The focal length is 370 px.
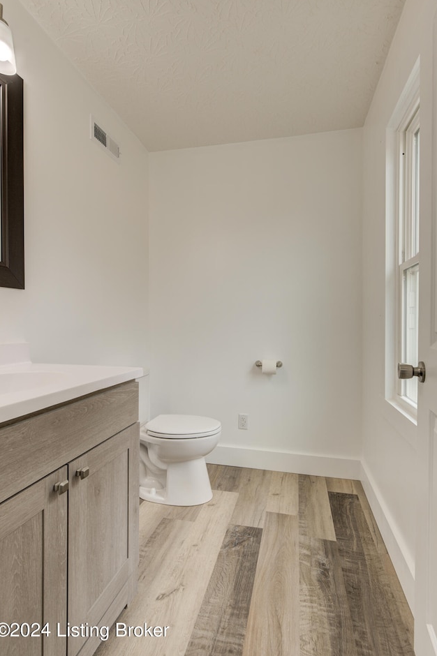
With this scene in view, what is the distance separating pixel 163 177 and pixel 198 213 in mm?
390

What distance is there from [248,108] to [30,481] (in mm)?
2196

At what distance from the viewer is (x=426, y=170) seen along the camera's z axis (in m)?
0.99

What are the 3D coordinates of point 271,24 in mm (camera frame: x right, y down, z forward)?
(220, -1272, 1544)

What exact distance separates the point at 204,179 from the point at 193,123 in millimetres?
391

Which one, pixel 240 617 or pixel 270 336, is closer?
pixel 240 617

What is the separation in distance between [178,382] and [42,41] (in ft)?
6.67

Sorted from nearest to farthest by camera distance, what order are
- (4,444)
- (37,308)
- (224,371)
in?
(4,444)
(37,308)
(224,371)

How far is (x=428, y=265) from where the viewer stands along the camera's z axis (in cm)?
99

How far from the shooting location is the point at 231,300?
261 cm

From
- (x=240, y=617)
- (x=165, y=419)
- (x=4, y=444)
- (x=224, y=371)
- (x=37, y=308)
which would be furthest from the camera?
(x=224, y=371)

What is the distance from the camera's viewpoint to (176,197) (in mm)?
2701

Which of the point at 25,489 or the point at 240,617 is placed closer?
the point at 25,489

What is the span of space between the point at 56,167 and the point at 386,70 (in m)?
1.62

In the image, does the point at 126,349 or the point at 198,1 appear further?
the point at 126,349

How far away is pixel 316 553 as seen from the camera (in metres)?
1.63

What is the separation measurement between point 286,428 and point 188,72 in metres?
2.17

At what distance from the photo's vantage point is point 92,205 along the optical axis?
6.46 ft

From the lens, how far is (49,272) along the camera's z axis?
1.65m

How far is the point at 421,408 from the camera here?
1050 millimetres

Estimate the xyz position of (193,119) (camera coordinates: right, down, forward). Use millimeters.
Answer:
(-158, -1289, 2284)

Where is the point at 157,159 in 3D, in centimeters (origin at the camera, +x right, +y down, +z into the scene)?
(-45, -124, 272)

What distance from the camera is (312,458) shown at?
2.47m
